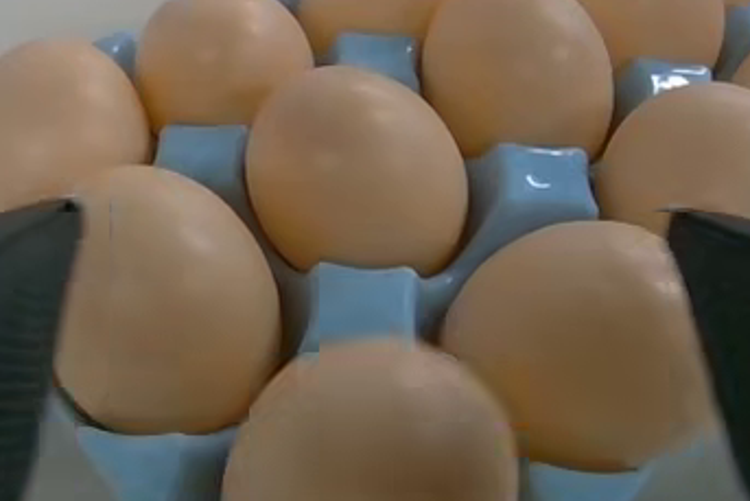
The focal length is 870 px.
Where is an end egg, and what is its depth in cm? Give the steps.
Location: (368, 493)
Endpoints: (221, 498), (519, 498)
Size in the image = 519 - 221 = 298 px
True size ≈ 3.9 cm
Depth = focal length · true size / size in the image = 870 · 3.9 / 298 = 11.4 cm
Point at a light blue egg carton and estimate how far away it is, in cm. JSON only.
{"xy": [364, 300], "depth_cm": 13.7}
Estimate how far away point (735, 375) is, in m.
0.09
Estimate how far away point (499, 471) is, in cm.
11.2
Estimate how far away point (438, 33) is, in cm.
18.1
